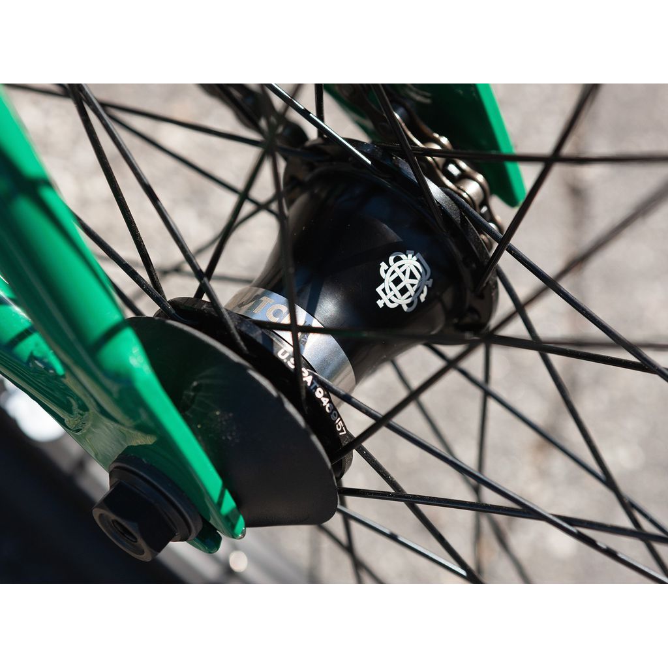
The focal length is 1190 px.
<question>Which is farther away in this picture, the bicycle hub at (340, 295) or the black spoke at (286, 249)?</question>
<answer>bicycle hub</answer>
<question>Please compute the straight-line distance between the black axle nut at (143, 511) and the bicycle hub at (340, 295). Give it in cm.</question>
<answer>8.1</answer>
<question>Can you tell whether the black axle nut is broader than 5.4cm? Write 1 for yes and 0 for no.</question>
<answer>0</answer>
